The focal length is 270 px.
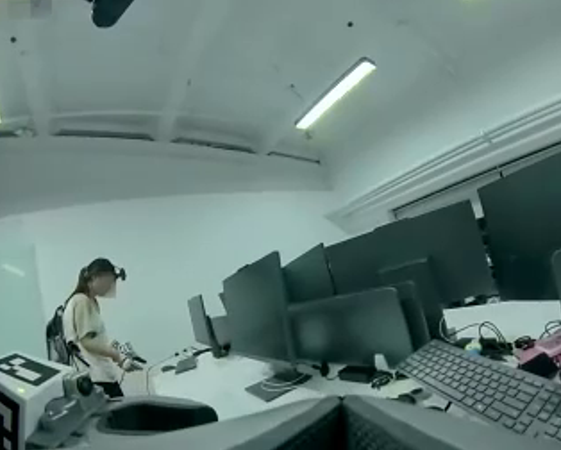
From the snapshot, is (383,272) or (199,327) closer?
(383,272)

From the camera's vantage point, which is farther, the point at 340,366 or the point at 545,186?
the point at 340,366

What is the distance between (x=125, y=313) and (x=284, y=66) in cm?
312.1

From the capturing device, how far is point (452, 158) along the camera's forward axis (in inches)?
108.49

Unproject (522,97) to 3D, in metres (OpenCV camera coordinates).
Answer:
(2.476, -1.499, 2.058)

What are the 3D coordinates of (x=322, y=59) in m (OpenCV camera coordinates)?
(0.404, -1.919, 2.902)

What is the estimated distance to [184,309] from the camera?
9.374 ft

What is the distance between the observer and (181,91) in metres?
2.860

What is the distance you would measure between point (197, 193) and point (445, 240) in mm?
3250

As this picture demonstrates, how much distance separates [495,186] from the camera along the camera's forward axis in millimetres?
623

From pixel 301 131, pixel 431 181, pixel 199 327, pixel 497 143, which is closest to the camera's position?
pixel 199 327

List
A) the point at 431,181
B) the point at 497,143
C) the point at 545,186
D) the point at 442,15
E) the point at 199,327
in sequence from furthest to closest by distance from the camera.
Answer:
1. the point at 431,181
2. the point at 497,143
3. the point at 442,15
4. the point at 199,327
5. the point at 545,186

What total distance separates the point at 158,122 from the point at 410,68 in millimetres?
3243

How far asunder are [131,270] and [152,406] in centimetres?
299.6

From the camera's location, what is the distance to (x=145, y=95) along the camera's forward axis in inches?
117.83

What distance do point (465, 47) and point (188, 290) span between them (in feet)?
14.181

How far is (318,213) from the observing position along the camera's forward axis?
4.370 m

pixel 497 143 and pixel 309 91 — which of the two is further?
pixel 309 91

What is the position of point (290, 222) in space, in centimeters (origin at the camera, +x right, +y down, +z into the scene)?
(13.9, -4.1, 402.2)

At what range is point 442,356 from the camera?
0.462 m

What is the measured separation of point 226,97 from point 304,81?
98.1 centimetres

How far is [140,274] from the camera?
282.9cm

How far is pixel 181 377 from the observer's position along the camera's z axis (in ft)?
4.596
